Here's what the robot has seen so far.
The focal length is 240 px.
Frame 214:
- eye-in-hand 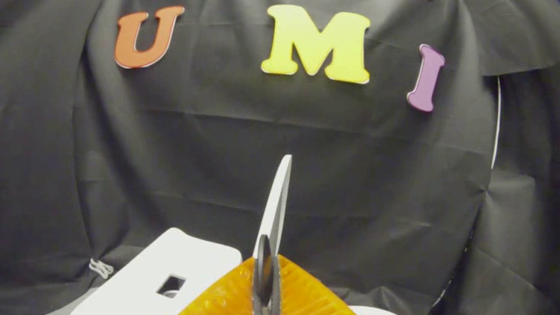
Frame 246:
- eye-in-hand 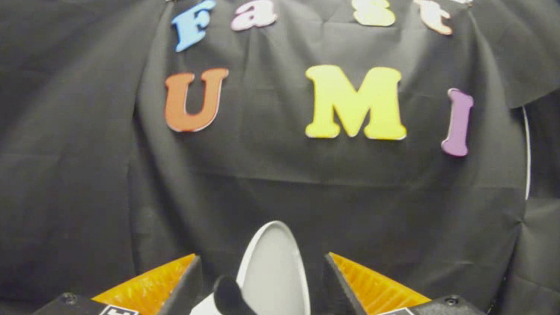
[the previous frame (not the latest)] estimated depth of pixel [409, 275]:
944 millimeters.
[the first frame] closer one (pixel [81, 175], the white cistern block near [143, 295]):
The white cistern block near [143, 295].
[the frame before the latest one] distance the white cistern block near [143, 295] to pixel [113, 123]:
901 millimeters.
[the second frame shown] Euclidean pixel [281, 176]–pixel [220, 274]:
663 millimeters.
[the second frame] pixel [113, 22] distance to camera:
712 millimeters.
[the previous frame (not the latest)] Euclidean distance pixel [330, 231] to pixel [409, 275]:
544 millimeters.
